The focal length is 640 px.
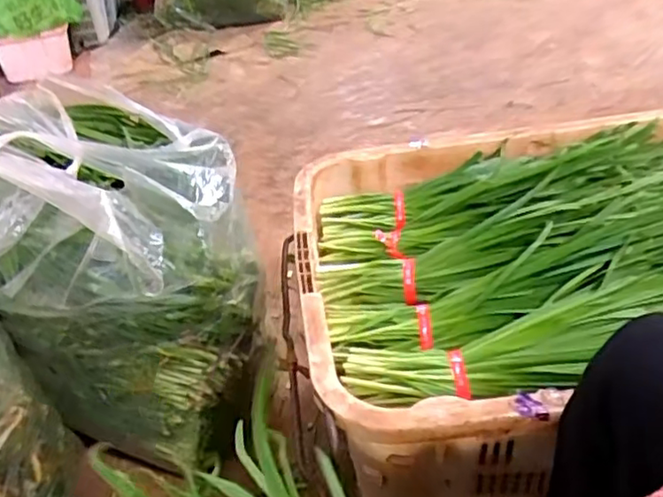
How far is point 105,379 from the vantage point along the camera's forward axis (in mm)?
806

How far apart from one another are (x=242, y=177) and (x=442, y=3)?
48.29 inches

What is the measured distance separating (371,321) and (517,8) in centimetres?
177.1

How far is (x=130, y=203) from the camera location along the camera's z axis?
76.8 centimetres

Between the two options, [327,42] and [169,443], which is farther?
[327,42]

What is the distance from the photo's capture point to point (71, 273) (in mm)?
758

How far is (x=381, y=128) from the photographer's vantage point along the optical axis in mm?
1671

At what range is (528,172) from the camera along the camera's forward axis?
755 mm

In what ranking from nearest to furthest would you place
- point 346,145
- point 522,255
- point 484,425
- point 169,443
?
point 484,425 → point 522,255 → point 169,443 → point 346,145

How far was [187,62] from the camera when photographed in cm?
210.7

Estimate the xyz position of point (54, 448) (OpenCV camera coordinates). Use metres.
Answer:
(-0.359, 0.260, 0.806)

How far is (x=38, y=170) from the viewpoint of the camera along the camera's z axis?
0.79m

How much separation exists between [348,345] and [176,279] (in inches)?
8.69

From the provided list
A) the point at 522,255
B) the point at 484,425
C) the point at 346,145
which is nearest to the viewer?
the point at 484,425

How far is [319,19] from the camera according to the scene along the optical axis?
7.530 ft

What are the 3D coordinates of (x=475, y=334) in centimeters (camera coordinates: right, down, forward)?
(14.3, 8.6, 64.2)

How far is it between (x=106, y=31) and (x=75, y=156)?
184.3 cm

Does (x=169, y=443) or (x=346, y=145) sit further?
(x=346, y=145)

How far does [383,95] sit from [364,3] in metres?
0.77

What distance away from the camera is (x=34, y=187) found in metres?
0.75

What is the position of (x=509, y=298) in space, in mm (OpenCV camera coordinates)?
(177, 50, 646)

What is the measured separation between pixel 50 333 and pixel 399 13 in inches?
72.36

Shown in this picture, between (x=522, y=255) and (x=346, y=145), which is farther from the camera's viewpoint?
(x=346, y=145)
